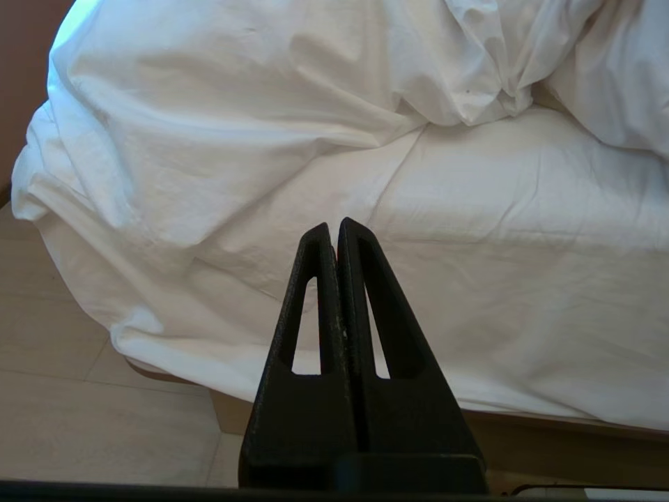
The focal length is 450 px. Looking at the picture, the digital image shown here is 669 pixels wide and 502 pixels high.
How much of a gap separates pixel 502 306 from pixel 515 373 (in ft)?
0.305

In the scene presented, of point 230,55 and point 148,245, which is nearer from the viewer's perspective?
point 230,55

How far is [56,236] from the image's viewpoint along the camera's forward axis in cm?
49.2

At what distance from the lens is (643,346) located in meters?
0.450

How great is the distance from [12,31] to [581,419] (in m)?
1.680

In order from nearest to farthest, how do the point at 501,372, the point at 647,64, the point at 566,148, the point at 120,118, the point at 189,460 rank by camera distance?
the point at 647,64 → the point at 120,118 → the point at 566,148 → the point at 501,372 → the point at 189,460

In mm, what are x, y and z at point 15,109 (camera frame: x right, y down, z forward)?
(-984, -436, 1323)

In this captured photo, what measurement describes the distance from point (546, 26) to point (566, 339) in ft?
0.933

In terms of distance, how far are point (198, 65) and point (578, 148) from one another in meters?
0.343

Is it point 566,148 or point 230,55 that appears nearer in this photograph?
point 230,55

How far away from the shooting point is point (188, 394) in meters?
0.844

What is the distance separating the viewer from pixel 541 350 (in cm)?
47.1

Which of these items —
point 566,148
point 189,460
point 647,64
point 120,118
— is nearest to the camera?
point 647,64

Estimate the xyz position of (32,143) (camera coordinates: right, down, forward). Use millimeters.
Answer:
(-319, -113, 454)

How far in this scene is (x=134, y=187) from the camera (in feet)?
1.284

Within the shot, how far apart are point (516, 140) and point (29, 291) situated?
1.100 meters

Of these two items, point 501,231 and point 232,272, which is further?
point 232,272

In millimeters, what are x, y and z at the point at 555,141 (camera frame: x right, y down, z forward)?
(199, -99, 434)

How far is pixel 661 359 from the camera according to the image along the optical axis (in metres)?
0.456

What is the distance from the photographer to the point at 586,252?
1.331ft

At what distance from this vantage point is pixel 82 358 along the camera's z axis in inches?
35.34

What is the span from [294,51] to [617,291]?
34.6 centimetres

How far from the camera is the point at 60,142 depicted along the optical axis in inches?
17.06
